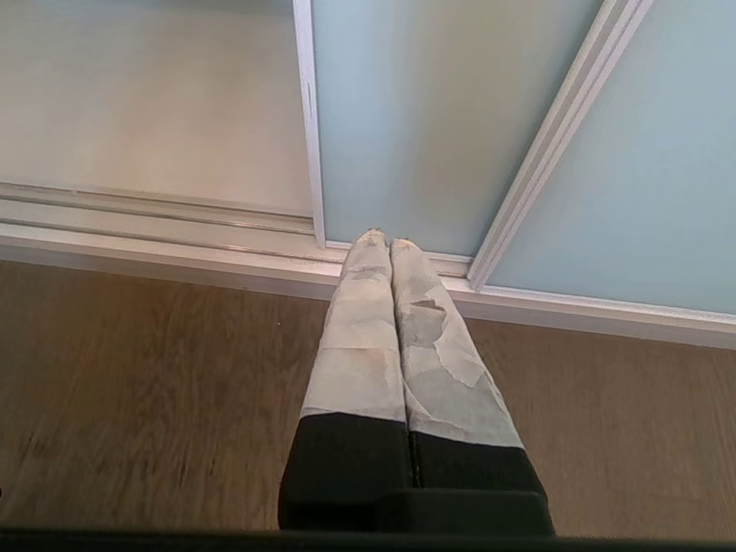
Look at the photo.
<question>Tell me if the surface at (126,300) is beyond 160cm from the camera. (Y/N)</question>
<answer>N.</answer>
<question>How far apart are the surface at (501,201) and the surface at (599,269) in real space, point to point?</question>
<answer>16cm</answer>
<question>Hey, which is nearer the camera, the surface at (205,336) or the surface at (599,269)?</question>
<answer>The surface at (599,269), it seems.</answer>
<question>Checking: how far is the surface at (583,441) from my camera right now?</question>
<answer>Roughly 71cm from the viewpoint.</answer>
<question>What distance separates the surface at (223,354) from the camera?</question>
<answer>I'd say 72cm.</answer>
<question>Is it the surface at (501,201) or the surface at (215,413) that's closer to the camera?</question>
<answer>The surface at (501,201), by the look of it.</answer>
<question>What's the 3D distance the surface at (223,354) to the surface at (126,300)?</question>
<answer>Approximately 18cm.</answer>
